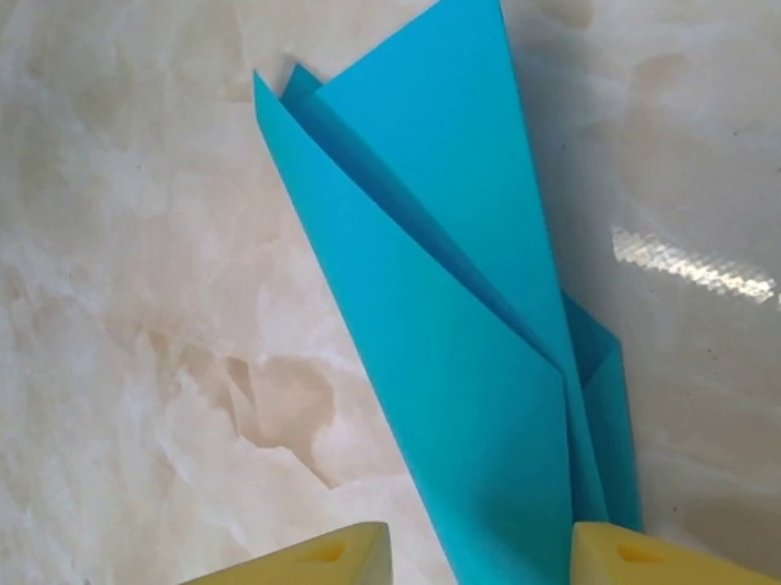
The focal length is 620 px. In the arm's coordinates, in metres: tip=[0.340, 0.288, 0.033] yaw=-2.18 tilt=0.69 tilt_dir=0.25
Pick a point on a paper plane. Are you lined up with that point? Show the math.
Paper plane: at (447, 342)
Where the gripper would land if lowered straight down: (520, 527)
Gap right in the image ≈ -0.012 m
Gap up in the image ≈ 0.031 m
Image right, in the arm's axes = (cos(yaw), sin(yaw)) = (cos(-2.18), sin(-2.18)) = (-0.572, -0.820)
Image up, in the arm's axes = (-sin(yaw), cos(yaw)) = (0.820, -0.572)
Move = gap right * image right + gap up * image up = -0.012 * (-0.572, -0.820) + 0.031 * (0.820, -0.572) = (0.032, -0.008) m
Goal = tip + move = (0.340, 0.288) + (0.032, -0.008) = (0.372, 0.280) m
Length of the move = sqrt(0.032^2 + (-0.008)^2) = 0.033 m
Lined up (within 0.02 m)? 0.033 >= 0.02, so no
